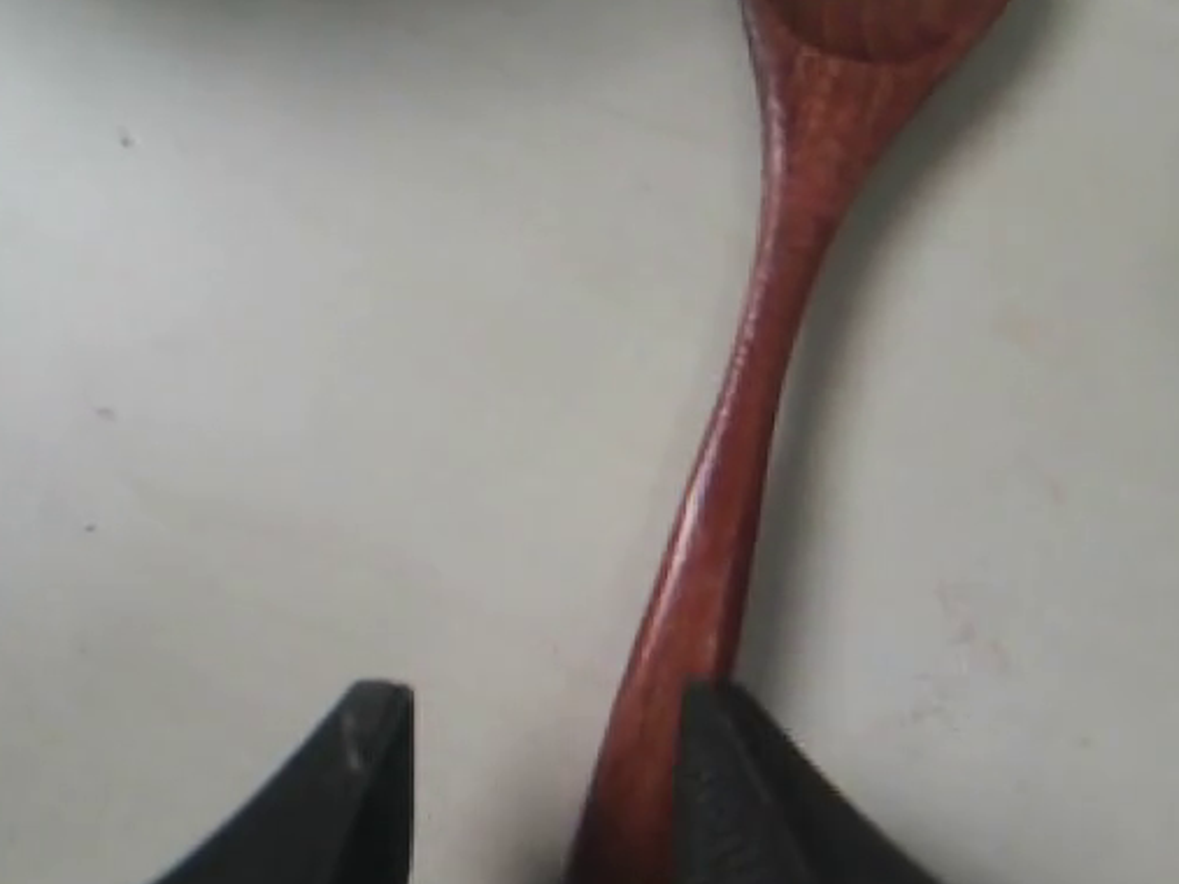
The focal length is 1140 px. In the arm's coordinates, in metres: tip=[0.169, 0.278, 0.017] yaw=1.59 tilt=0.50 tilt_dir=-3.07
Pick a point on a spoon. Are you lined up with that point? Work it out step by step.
Spoon: pixel (856, 29)
Spot straight below the gripper: (554, 737)
Offset right in the picture ≈ 0.040 m
Offset up in the picture ≈ 0.095 m
Picture right, in the arm's axes = (cos(yaw), sin(yaw)) = (cos(1.59), sin(1.59)) = (-0.019, 1.000)
Picture up, in the arm's axes = (-sin(yaw), cos(yaw)) = (-1.000, -0.019)
Move = offset right × picture right + offset up × picture up = 0.040 × (-0.019, 1.000) + 0.095 × (-1.000, -0.019) = (-0.096, 0.038) m
Goal = tip + move = (0.169, 0.278) + (-0.096, 0.038) = (0.073, 0.316) m
Length of the move = √((-0.096)² + 0.038²) = 0.103 m
Lined up (within 0.02 m)? 0.103 ≥ 0.02, so no
